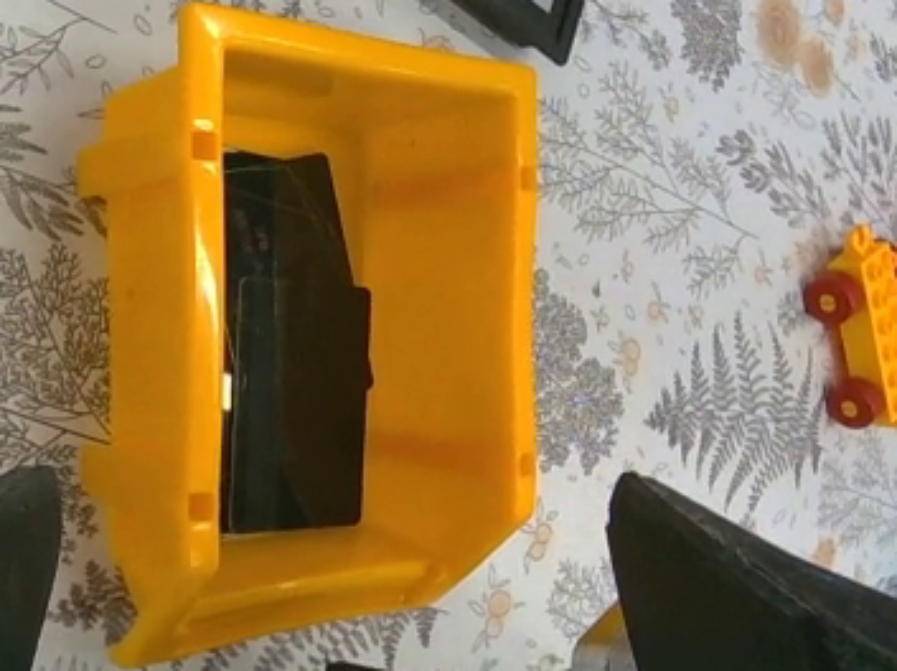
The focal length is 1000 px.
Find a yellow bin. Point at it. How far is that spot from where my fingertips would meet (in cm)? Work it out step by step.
Where the fingertips would meet: pixel (332, 493), depth ~ 14.9 cm
Yellow bin: pixel (428, 133), depth ~ 33.3 cm
Ahead = object depth - fingertip depth = 33.3 - 14.9 = 18.4 cm
Right of the fingertips ~ 3.0 cm
Down from the fingertips ~ -9.8 cm
Distance = sqrt(ahead**2 + right**2 + down**2) = sqrt(18.4**2 + 3.0**2 + (-9.8)**2) = 21.1 cm
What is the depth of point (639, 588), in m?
0.132
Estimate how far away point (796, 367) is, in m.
0.540
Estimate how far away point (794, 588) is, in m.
0.096
